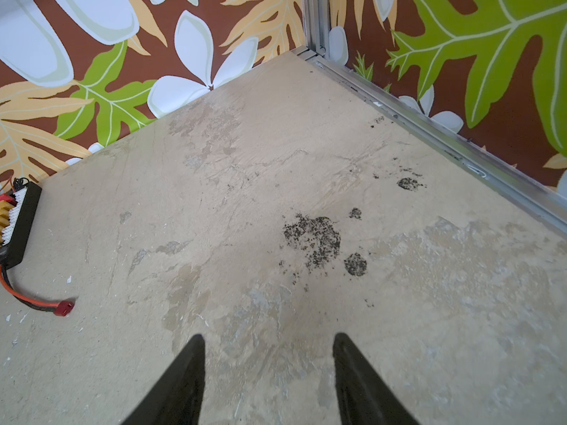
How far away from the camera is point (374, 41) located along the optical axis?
0.373m

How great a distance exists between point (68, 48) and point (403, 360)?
523mm

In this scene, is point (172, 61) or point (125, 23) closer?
point (125, 23)

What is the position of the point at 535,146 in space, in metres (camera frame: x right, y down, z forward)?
(0.248, -0.062, 0.254)

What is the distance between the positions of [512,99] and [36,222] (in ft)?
1.951

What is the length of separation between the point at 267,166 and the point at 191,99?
0.876ft

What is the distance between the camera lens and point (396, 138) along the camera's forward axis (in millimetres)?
277

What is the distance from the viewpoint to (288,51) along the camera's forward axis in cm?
43.6

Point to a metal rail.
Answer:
(480,165)

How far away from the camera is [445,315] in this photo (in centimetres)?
17.9

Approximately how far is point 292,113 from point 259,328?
263 mm

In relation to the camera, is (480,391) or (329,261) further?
(329,261)

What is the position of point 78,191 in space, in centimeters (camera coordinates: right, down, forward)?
(-30.7, -2.9, 33.9)

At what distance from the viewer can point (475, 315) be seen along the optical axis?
0.579 feet

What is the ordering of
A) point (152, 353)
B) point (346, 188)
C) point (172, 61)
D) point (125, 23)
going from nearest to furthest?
point (152, 353) → point (346, 188) → point (125, 23) → point (172, 61)

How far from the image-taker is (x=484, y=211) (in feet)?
0.705

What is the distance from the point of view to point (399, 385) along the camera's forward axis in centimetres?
16.3

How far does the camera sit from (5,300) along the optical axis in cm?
25.6
